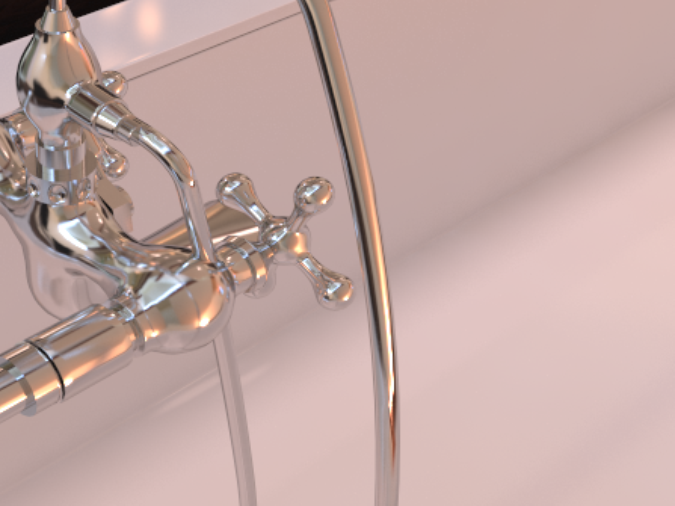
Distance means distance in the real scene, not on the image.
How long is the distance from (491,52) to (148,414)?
554 millimetres

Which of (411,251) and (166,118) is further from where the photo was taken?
(411,251)

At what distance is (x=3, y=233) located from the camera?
105 cm

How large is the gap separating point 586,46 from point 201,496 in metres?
0.77

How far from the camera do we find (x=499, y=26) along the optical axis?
147cm

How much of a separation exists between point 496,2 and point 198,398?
527 mm

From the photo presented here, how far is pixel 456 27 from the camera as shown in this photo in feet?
4.62

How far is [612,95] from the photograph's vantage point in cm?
175

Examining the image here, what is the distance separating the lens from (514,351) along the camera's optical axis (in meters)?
1.41

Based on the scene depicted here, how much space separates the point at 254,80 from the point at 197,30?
10cm

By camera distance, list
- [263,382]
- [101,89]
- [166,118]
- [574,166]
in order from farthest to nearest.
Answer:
[574,166] > [263,382] > [166,118] > [101,89]

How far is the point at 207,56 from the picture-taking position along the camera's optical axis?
113 centimetres

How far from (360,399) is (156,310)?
77 centimetres

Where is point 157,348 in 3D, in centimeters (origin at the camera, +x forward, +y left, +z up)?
(59, 8, -4)

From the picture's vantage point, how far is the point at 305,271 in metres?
0.64

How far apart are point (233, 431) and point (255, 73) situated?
1.79 ft

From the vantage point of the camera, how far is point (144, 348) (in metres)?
0.58

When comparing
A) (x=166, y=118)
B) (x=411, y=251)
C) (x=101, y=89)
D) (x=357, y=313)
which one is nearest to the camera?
(x=101, y=89)

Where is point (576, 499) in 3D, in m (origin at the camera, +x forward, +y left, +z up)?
(1.26, -0.22, -0.22)

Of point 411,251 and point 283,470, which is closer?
point 283,470

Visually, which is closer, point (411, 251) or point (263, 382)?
point (263, 382)

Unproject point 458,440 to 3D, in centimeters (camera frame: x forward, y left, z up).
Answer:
(130, -11, -18)

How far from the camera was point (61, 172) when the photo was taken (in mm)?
607
